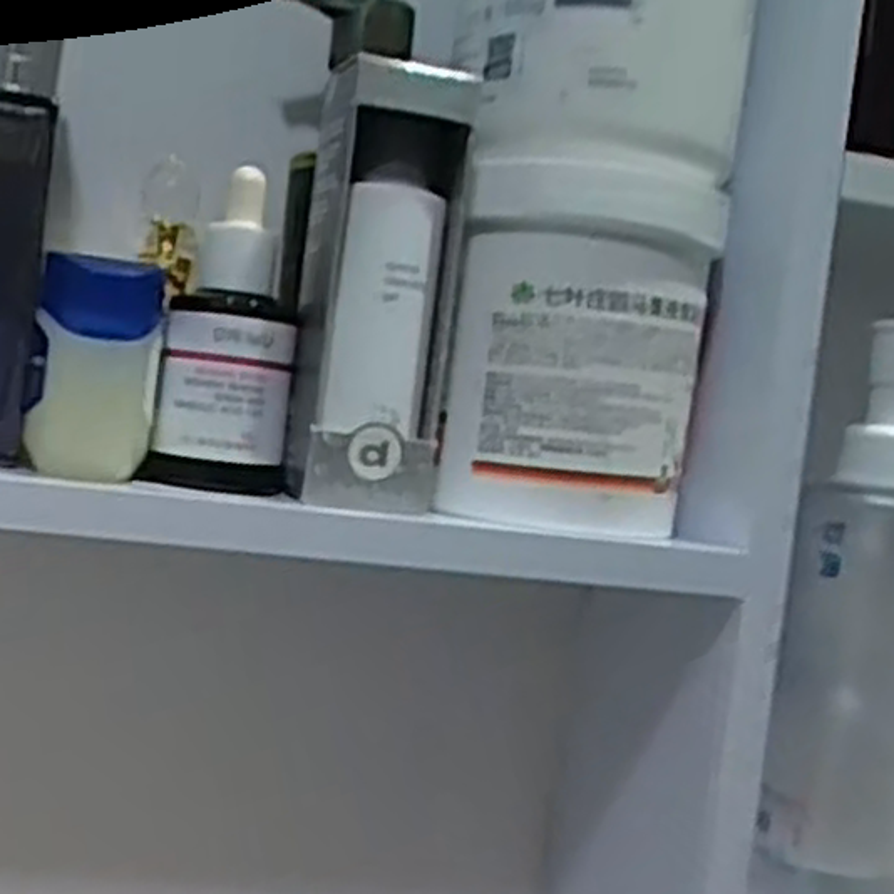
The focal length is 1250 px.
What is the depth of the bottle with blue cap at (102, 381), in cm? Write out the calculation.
Endpoints: (106, 256), (80, 480)
Physical span ≈ 6.3 cm
Span in the image = √((106 − 80)² + (480 − 256)²) = 226 px
Depth = focal length × physical span / span in the image = 1250 × 6.3 / 226 = 34.8 cm
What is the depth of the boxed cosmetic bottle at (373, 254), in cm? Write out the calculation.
Endpoints: (404, 60), (352, 509)
Physical span ≈ 13.1 cm
Span in the image = √((404 − 352)² + (509 − 60)²) = 452 px
Depth = focal length × physical span / span in the image = 1250 × 13.1 / 452 = 36.2 cm
